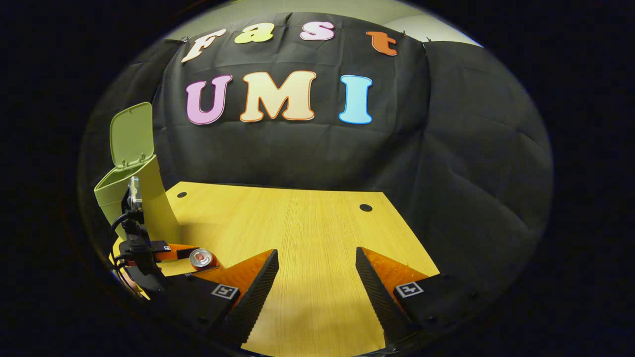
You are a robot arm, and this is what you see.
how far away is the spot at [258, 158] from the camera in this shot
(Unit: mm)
roughly 734 millimetres
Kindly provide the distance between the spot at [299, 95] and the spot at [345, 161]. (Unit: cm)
roughly 42.0 centimetres
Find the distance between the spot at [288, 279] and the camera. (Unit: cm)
roughly 32.1 centimetres
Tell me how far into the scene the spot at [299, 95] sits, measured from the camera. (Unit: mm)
roughly 612 millimetres
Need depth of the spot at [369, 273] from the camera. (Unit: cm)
roughly 10.4 centimetres
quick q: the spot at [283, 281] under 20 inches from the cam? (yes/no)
yes
